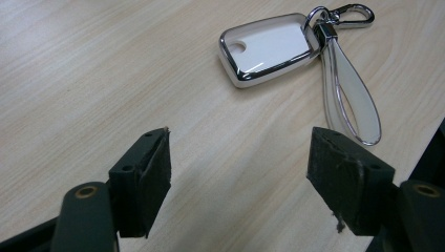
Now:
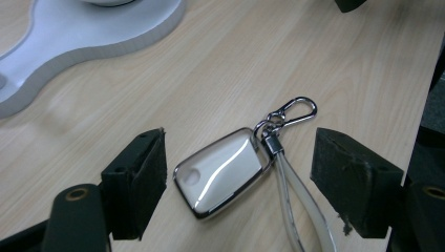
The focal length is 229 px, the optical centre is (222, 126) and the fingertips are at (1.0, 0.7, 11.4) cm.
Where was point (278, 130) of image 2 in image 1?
[332, 23]
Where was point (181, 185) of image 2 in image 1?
[228, 50]
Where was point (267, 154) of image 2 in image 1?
[317, 42]
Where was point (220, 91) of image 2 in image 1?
out of view
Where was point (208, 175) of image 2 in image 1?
[254, 49]
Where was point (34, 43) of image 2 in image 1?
out of view
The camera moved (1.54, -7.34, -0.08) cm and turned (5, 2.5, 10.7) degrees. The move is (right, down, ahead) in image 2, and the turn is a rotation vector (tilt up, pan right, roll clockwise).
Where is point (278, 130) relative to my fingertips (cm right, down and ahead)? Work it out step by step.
Same point in image 1: (332, 23)
Lens distortion: small
With the camera's turn undone = (332, 23) rotated by (-5, -2.5, -10.7) degrees = (298, 31)
Disparity in y = 31 - 130 = -99 px
Pixels from centre = 31 - 126 = -95 px
Depth = (focal length * move down - pixels from centre * move ahead) / disparity = (229 * (-7.34) - (-95) * (-0.08)) / (-99) = (-1680.86 - 7.6) / (-99) = -1688.46 / (-99) = 17.1 cm
Right of the camera = (x - centre x) * depth / focal length = (278 - 222) * 17.1 / 229 = 4.2 cm
Down from the camera = (y - centre y) * depth / focal length = (130 - 126) * 17.1 / 229 = 0.3 cm
From the fingertips = (right, down, depth) - fingertips = (4.2, 0.3, 17.1) - (1.0, 0.7, 11.4) = (3.2, -0.4, 5.7) cm
Would the fingertips close on that exact spot? no
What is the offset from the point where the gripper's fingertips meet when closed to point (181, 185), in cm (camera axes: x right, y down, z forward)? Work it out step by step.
Same point in image 1: (228, 50)
Lens distortion: small
With the camera's turn undone = (228, 50) rotated by (-5, -2.5, -10.7) degrees = (206, 73)
Disparity in y = 73 - 185 = -112 px
Pixels from centre = 73 - 126 = -53 px
Depth = (focal length * move down - pixels from centre * move ahead) / disparity = (229 * (-7.34) - (-53) * (-0.08)) / (-112) = (-1680.86 - 4.24) / (-112) = -1685.1 / (-112) = 15.0 cm
Right of the camera = (x - centre x) * depth / focal length = (181 - 222) * 15.0 / 229 = -2.7 cm
Down from the camera = (y - centre y) * depth / focal length = (185 - 126) * 15.0 / 229 = 3.9 cm
From the fingertips = (right, down, depth) - fingertips = (-2.7, 3.9, 15.0) - (1.0, 0.7, 11.4) = (-3.7, 3.2, 3.6) cm
Would the fingertips close on that exact spot? no
